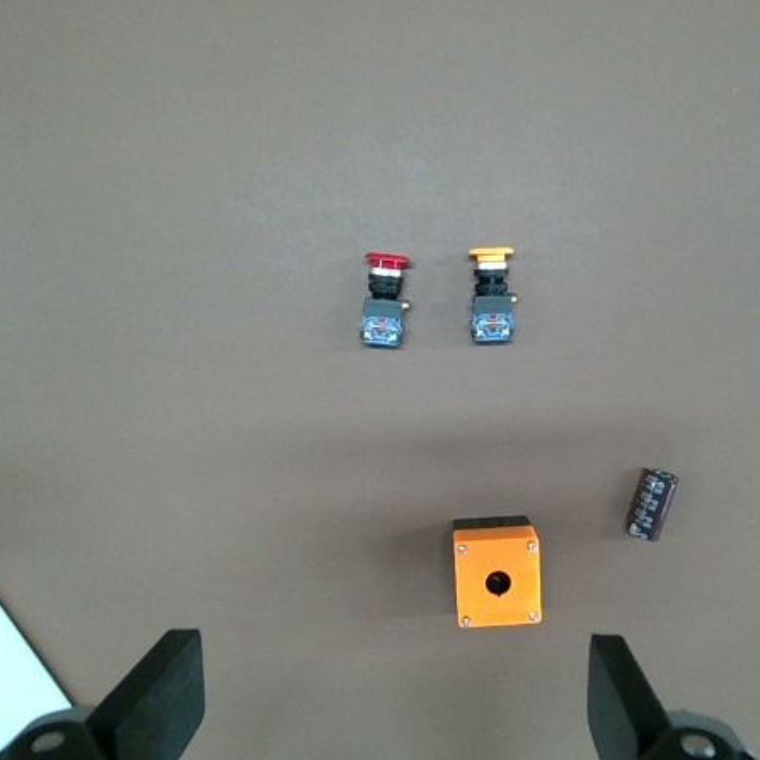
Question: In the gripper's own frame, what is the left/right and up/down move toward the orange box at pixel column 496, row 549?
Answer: 5.7 centimeters right; 10.2 centimeters down

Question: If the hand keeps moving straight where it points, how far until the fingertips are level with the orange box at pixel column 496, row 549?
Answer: 38.3 centimeters

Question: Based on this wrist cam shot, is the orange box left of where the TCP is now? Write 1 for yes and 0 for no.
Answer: 0

